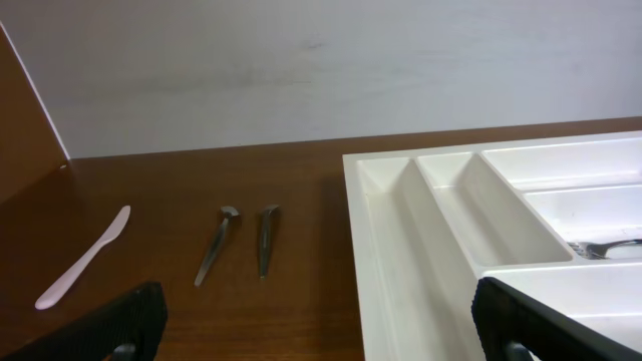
In order to align with the silver metal fork located at (589,250), should the arm translate left or right?
Options: left | right
-> right
What's the horizontal offset of the long shiny metal handle located at (219,237) from the tool tip in this view?
Options: 12.5 cm right | 12.5 cm left
-> 12.5 cm left
how far ahead of the gripper tips is the silver metal fork located at (589,250) along its axis
Options: 19.1 cm | 31.3 cm | 7.1 cm | 11.6 cm
-> 19.1 cm
